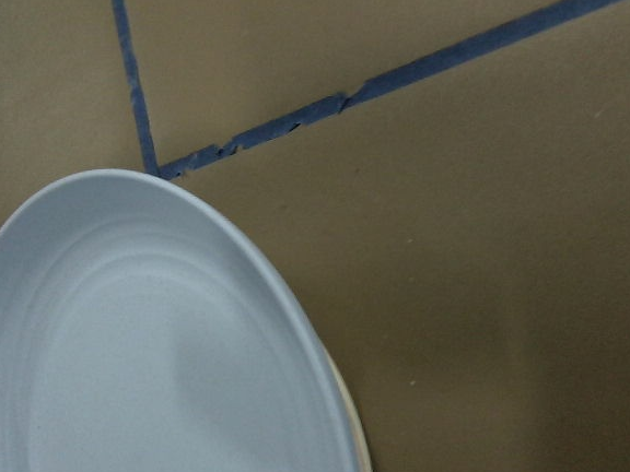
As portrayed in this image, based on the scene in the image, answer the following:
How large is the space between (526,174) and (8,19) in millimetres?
403

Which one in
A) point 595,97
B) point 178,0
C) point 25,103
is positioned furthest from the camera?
point 25,103

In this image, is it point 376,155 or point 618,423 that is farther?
point 376,155

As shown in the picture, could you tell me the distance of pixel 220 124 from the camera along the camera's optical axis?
29.6cm

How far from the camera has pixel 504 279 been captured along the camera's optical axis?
229mm

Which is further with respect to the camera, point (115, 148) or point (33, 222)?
point (115, 148)

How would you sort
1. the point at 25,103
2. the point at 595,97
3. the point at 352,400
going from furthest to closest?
the point at 25,103 → the point at 352,400 → the point at 595,97

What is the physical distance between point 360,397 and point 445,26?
7.31 inches

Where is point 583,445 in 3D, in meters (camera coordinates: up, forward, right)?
(-0.088, 0.212, 0.113)

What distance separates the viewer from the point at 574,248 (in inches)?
8.53

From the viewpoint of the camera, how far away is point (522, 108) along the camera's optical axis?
22.8cm

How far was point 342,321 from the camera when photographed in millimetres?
257

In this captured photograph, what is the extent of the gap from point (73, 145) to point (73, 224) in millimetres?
189

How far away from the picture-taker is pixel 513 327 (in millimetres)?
225

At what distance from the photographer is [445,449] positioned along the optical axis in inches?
9.19

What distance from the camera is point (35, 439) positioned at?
22.5 centimetres

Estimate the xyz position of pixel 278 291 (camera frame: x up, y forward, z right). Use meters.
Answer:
(-0.016, 0.147, -0.011)

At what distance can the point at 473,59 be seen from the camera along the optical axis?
0.238 metres

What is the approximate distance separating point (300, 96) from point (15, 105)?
25.1 cm

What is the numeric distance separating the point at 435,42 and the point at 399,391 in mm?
170

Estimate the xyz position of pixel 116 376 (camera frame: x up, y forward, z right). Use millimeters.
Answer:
(-57, 204, -81)

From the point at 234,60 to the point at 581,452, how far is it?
263 mm
